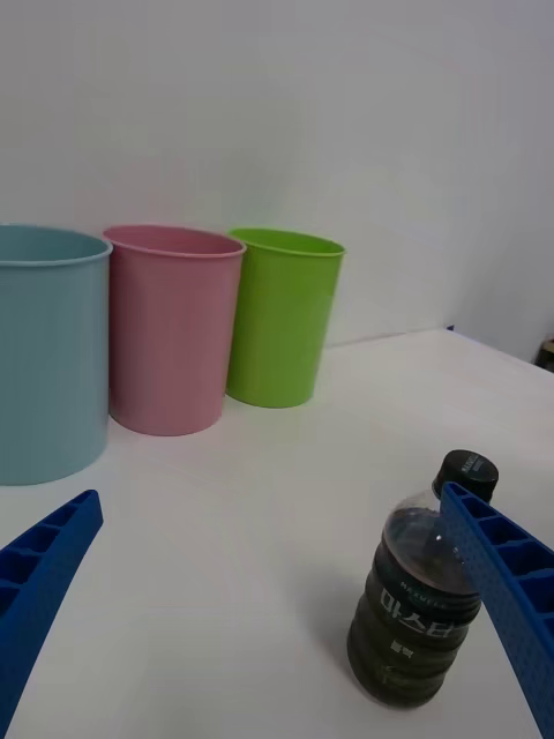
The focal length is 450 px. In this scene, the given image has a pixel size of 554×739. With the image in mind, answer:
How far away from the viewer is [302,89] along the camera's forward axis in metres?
0.614

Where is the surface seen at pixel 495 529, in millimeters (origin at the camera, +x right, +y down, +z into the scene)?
(59, 42, 121)

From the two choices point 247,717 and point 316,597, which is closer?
point 247,717

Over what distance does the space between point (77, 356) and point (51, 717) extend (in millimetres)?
271

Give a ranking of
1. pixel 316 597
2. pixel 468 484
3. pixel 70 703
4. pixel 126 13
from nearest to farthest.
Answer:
pixel 468 484
pixel 70 703
pixel 316 597
pixel 126 13

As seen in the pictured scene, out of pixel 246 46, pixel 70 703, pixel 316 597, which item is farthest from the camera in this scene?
pixel 246 46

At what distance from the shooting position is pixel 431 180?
2.755 ft

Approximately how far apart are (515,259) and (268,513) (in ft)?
3.370

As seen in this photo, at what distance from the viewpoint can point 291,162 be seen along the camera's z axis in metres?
0.655

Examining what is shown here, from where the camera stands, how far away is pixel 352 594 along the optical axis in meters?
0.381

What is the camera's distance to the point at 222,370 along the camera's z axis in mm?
562

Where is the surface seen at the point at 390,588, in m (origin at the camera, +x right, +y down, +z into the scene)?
(0.070, 0.131, 0.273)

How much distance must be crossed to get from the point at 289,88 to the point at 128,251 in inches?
13.43

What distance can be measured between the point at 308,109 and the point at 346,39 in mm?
102

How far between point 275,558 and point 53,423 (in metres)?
0.241

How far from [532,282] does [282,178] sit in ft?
3.065

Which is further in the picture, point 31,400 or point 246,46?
point 246,46

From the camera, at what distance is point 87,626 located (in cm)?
32.5

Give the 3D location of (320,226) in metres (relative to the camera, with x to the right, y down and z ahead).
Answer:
(0.073, -0.236, 0.738)

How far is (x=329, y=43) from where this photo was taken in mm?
605

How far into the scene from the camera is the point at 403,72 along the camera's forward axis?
0.695m

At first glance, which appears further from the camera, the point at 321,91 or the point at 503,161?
the point at 503,161

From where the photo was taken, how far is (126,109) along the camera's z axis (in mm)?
504
